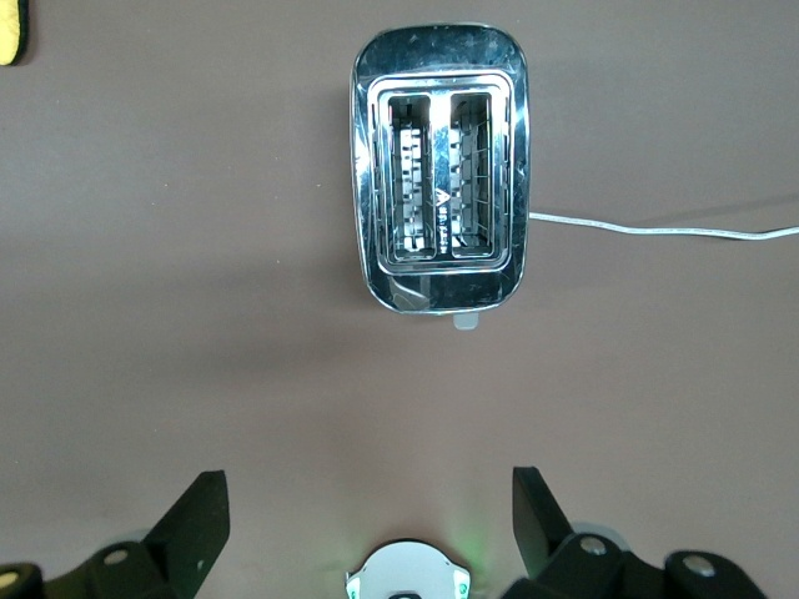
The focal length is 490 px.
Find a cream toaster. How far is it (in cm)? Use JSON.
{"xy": [440, 189], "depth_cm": 42.1}
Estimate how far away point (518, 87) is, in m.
0.400
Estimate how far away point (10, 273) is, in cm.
62.7
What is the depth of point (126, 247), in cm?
61.7
